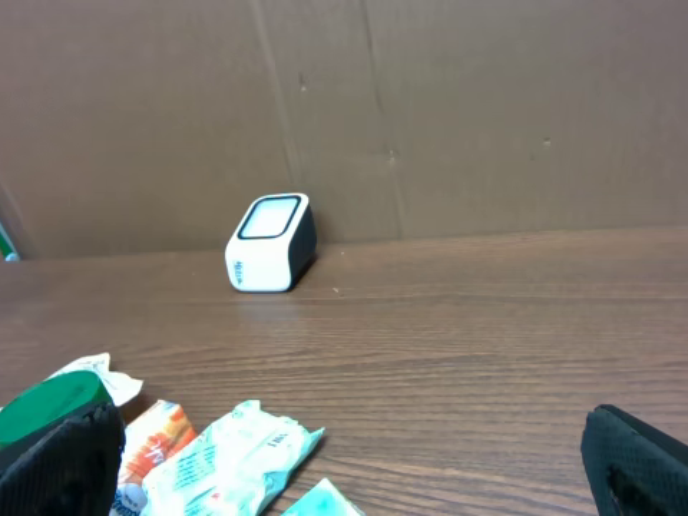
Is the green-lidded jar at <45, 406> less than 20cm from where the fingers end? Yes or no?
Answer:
No.
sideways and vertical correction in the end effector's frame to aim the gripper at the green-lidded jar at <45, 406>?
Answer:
Left 21.0cm; down 14.5cm.
